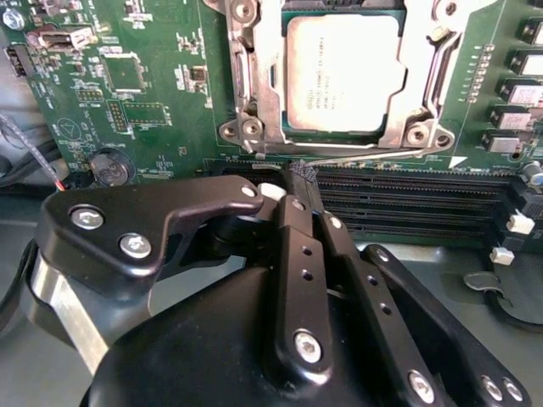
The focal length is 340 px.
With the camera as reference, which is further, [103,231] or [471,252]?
[471,252]

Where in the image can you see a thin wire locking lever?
(374,158)

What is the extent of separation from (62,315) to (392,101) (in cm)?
12.6

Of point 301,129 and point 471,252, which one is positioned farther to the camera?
point 471,252

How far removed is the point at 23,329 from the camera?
15.1 centimetres

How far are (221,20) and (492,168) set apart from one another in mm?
131

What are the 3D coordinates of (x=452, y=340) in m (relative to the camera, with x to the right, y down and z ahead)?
(0.048, 0.037, 0.088)

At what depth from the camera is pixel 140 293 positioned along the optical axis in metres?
0.07

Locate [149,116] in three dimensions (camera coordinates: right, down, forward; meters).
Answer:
(-0.057, -0.040, 0.158)

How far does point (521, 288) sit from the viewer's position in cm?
16.1

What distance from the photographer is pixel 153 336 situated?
2.41 inches

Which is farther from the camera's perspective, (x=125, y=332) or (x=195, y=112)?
(x=195, y=112)

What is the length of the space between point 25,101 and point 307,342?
0.20m

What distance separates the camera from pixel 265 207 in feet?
0.39

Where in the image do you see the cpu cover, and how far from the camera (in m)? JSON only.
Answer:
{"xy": [420, 76], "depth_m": 0.124}

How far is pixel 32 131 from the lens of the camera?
19.6 centimetres

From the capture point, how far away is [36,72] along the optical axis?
0.500 ft

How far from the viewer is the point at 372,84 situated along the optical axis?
12.7 cm
